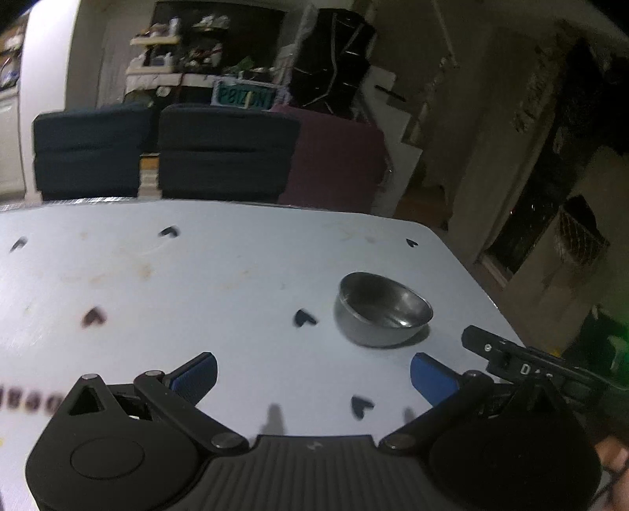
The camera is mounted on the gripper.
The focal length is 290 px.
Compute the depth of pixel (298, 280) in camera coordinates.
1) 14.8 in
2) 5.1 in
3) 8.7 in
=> 1)
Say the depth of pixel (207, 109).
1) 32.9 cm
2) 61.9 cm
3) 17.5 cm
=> 2)
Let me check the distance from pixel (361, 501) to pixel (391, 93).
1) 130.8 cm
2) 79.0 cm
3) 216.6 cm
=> 3)
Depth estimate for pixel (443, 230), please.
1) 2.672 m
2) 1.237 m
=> 1)
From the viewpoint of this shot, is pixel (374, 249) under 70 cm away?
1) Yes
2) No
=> 1)
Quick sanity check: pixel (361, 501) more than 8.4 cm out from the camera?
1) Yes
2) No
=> 2)
